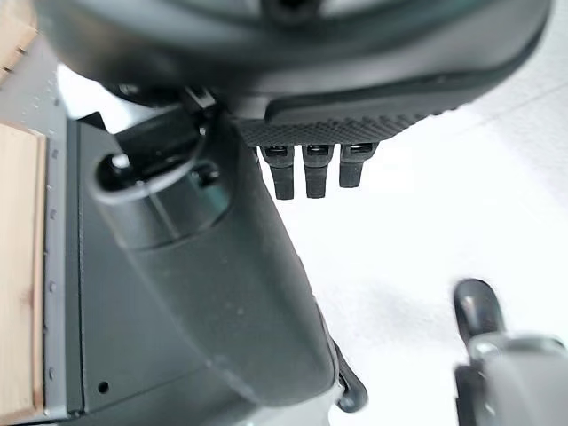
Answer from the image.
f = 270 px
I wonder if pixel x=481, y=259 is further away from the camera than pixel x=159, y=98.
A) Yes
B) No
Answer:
A
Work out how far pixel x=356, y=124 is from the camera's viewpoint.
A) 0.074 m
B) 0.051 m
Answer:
A
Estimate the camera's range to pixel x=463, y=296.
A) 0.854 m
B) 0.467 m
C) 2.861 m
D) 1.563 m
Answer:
B
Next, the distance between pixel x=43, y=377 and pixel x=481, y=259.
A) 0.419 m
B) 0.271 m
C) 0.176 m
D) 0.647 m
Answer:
D
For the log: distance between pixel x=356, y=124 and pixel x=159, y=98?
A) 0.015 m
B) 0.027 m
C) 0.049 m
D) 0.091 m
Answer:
C
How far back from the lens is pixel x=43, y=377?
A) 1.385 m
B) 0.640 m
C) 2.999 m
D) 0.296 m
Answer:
D
